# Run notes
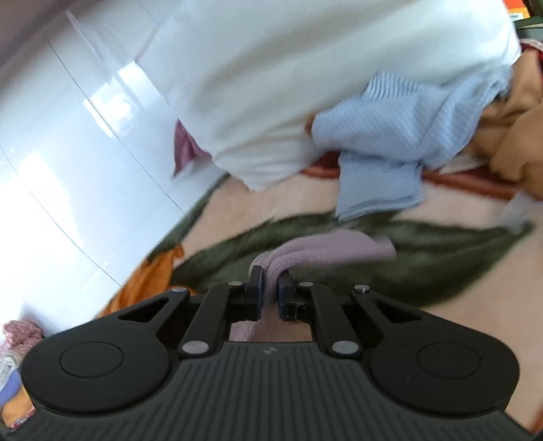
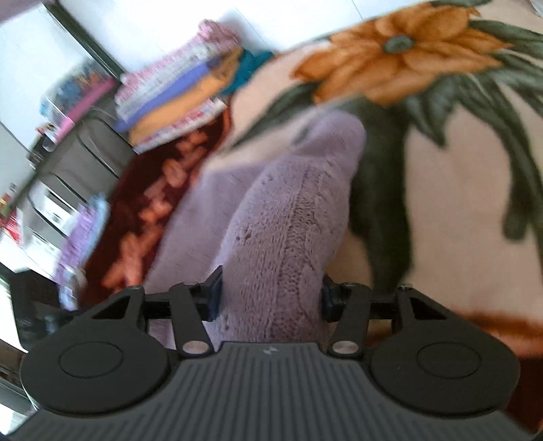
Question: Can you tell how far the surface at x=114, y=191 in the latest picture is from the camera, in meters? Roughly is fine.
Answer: Roughly 0.67 m.

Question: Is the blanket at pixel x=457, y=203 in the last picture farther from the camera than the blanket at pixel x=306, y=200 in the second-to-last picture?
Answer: No.

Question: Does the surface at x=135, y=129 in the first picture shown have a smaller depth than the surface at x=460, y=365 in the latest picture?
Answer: No.

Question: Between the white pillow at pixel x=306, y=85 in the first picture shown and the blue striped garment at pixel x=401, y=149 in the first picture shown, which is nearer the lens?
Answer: The blue striped garment.

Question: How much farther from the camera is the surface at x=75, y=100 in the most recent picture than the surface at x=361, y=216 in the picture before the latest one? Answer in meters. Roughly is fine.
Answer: 0.44 m.

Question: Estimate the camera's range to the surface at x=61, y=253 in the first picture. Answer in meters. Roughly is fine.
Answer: Roughly 0.59 m.

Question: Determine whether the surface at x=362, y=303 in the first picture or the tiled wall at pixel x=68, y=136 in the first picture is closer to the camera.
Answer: The surface at x=362, y=303 in the first picture.

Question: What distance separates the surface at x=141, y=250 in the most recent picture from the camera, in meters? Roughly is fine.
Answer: Roughly 0.44 m.

